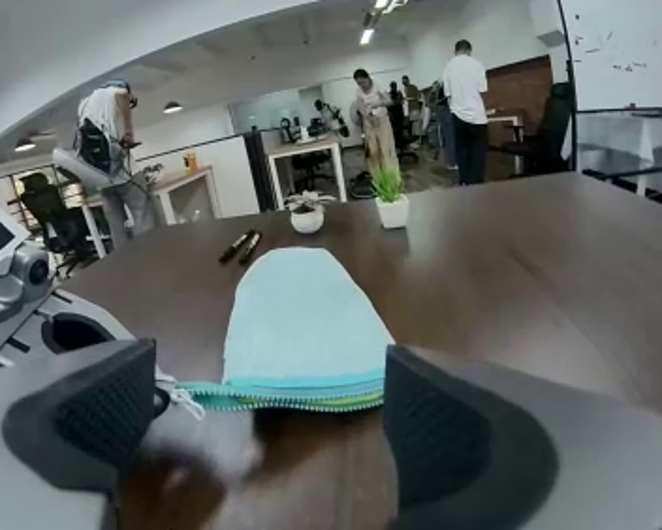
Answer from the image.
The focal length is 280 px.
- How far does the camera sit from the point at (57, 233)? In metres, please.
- About 1.957m from the camera.
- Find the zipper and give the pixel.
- (277, 391)
